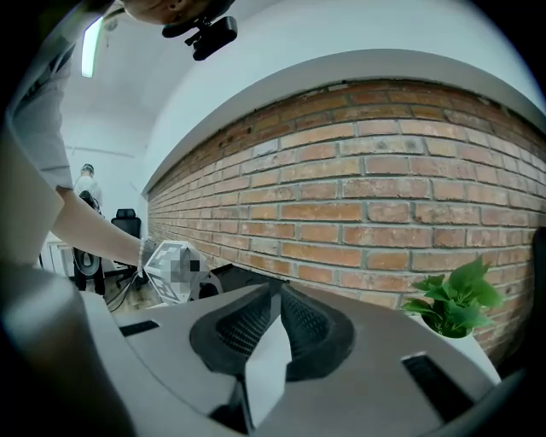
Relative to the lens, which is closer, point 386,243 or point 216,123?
point 386,243

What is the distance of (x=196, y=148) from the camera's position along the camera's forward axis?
2.368 feet

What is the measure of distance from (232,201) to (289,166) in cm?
27.5

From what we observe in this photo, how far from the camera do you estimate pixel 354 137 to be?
0.29 meters

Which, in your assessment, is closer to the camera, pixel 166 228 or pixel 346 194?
pixel 346 194

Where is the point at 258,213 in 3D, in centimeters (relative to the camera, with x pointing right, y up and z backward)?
(-5.3, 1.9, -44.7)

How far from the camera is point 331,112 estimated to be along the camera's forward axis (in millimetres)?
314

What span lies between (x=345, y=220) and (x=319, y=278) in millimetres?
180

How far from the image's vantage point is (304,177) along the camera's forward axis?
365 mm

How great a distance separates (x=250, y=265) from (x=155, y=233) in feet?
5.73

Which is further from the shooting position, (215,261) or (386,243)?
(215,261)

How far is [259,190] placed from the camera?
44.6cm

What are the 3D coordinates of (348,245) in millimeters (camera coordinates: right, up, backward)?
(194, -68, -303)

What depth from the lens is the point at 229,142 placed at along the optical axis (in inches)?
21.46

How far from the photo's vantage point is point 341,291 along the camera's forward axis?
0.31 meters

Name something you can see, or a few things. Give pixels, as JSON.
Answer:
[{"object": "plant", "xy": [452, 299]}]

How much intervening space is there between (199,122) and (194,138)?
0.15 metres

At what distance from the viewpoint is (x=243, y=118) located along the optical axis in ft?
1.63
